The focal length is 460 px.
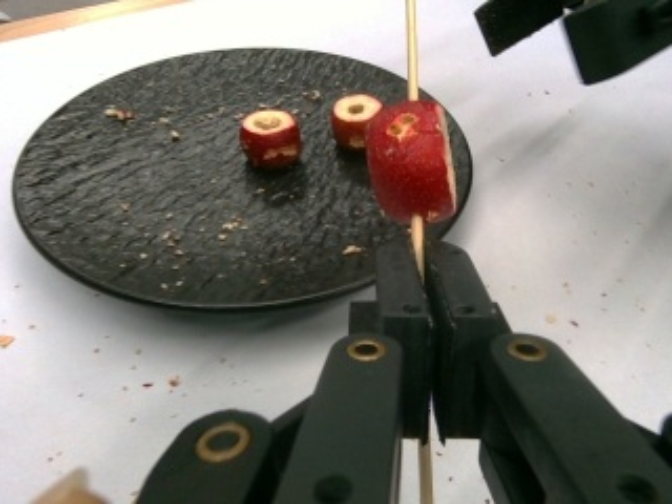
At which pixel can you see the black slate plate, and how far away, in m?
[114,242], 0.184 m

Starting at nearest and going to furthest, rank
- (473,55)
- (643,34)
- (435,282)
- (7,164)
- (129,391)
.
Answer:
(435,282) < (643,34) < (129,391) < (7,164) < (473,55)

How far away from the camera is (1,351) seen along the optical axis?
16.9 cm

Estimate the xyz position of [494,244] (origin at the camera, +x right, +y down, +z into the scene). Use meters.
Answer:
(0.075, -0.003, 0.211)

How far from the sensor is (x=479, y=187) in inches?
9.47

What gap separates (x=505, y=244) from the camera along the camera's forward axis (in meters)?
0.211

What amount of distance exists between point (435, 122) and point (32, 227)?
16.4 centimetres

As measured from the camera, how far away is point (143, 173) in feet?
0.727

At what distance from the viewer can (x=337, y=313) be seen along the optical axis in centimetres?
18.1

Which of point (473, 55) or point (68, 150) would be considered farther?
point (473, 55)

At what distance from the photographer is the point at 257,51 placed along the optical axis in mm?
294

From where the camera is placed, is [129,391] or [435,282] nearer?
[435,282]

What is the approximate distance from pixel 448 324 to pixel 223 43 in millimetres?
340

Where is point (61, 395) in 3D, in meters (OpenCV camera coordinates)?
(-0.091, 0.048, 0.158)

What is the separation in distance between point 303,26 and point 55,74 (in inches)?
7.35

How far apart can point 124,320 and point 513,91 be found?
28.7cm

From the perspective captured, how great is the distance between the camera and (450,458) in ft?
0.459

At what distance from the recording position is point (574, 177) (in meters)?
0.249
